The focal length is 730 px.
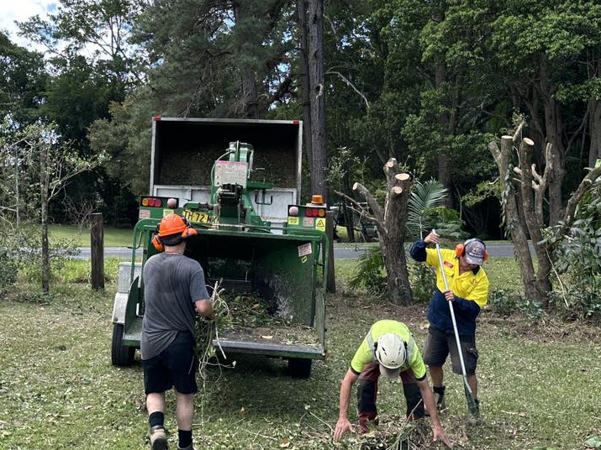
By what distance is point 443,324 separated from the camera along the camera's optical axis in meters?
6.77

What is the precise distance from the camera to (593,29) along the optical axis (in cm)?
2234

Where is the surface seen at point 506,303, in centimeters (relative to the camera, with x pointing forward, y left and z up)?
(1258, -334, -125)

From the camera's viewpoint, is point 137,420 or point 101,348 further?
point 101,348

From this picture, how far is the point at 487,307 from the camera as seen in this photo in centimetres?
1263

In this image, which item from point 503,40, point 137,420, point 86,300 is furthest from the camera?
point 503,40

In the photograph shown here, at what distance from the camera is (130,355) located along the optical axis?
8206 millimetres

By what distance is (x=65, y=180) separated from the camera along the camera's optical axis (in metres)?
14.0

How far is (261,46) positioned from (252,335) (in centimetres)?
1368

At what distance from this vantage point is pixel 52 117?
129ft

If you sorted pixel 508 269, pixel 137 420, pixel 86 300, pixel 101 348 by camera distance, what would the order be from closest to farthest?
pixel 137 420 → pixel 101 348 → pixel 86 300 → pixel 508 269

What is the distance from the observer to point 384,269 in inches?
570

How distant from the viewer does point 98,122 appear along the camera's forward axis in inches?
1383

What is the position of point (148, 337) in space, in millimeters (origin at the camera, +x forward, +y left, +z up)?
(5478, 1141, -831)

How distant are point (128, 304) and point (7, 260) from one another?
6.28 m

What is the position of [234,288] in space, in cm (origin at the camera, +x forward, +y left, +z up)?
(859, 78, -73)

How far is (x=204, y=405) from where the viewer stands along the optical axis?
7.01m

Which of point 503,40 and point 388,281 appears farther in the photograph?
point 503,40

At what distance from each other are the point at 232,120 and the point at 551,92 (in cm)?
1998

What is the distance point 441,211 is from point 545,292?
8.77 ft

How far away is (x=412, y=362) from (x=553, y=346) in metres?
5.77

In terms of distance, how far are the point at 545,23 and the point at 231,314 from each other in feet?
59.4

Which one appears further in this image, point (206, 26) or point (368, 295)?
point (206, 26)
